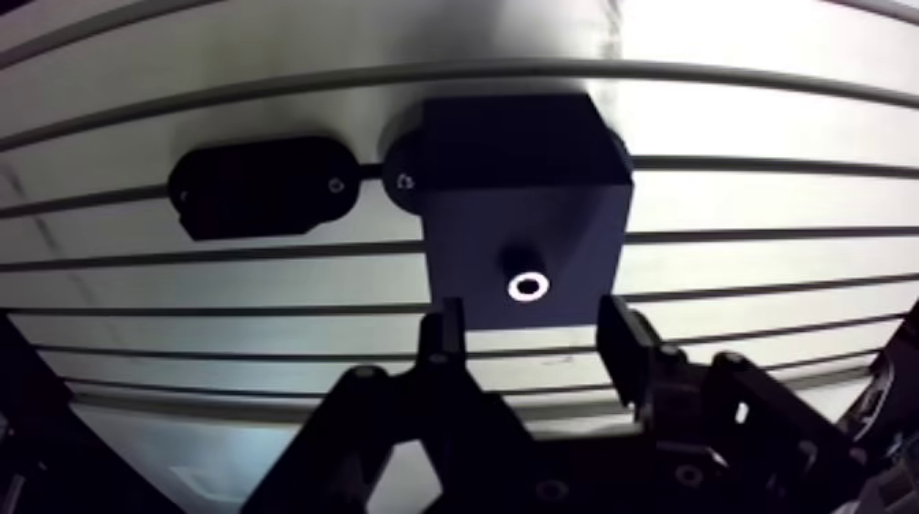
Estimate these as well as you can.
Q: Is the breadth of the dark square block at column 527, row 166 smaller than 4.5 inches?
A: Yep.
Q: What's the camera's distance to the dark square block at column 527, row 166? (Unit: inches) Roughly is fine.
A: The dark square block at column 527, row 166 is at a depth of 7 inches.
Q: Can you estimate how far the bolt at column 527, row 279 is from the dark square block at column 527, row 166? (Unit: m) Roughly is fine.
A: The distance separating the dark square block at column 527, row 166 and the bolt at column 527, row 279 is roughly 0.04 metres.
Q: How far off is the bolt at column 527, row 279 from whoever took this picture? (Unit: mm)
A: The distance between the lens and the bolt at column 527, row 279 is 195 millimetres.
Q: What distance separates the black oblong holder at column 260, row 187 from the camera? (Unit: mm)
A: From the lens, the black oblong holder at column 260, row 187 is about 240 millimetres away.
